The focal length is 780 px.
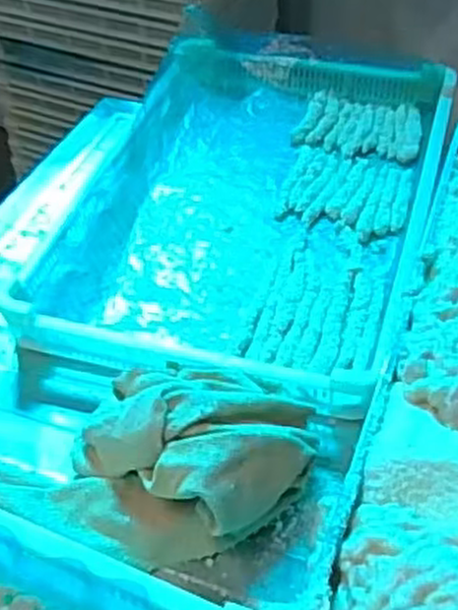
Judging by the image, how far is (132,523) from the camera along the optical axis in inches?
25.02

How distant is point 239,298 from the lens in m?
0.845

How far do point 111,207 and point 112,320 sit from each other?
0.573 ft

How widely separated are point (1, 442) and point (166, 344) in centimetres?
18.6

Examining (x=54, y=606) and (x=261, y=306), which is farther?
(x=261, y=306)

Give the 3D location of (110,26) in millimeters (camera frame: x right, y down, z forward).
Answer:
(-255, -601, 1732)

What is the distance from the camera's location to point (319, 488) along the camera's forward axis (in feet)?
2.209

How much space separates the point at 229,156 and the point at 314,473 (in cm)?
49.1

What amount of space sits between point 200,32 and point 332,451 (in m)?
0.729

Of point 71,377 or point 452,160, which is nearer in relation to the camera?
point 71,377

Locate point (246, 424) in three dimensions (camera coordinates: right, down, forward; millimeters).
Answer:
(15, 98, 639)

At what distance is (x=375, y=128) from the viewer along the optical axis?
3.489 ft

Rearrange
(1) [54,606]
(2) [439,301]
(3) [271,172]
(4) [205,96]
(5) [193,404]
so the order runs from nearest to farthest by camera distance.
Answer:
(1) [54,606] < (5) [193,404] < (2) [439,301] < (3) [271,172] < (4) [205,96]

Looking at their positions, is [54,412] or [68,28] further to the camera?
[68,28]

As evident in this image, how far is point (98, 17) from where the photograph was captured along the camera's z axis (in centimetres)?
173.1

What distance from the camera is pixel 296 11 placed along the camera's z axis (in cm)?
214.6

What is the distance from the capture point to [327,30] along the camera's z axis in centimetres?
211.9

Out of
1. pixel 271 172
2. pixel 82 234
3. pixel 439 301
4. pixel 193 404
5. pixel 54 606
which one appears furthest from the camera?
pixel 271 172

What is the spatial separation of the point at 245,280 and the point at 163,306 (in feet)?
0.316

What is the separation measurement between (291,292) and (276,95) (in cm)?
42.0

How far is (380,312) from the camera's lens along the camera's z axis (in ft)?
2.611

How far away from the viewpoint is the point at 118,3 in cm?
169.0

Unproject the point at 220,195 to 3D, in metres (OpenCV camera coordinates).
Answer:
(-0.011, -0.134, 0.970)
